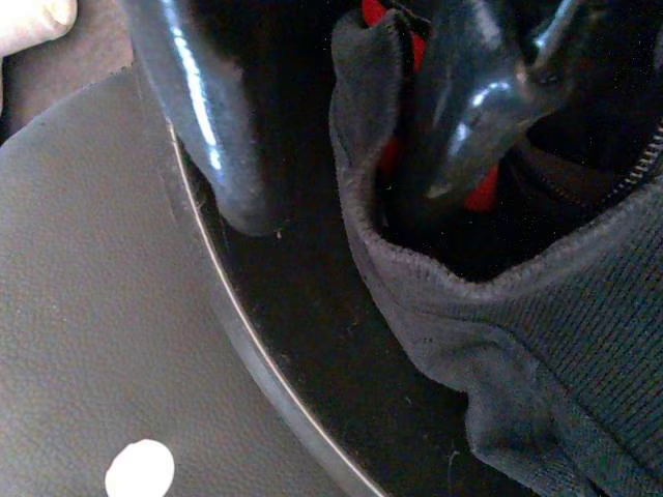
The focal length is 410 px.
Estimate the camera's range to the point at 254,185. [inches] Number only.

2.6

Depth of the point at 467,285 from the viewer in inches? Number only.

2.7

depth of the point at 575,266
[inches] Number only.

2.5

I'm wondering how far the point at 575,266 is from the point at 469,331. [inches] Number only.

0.9

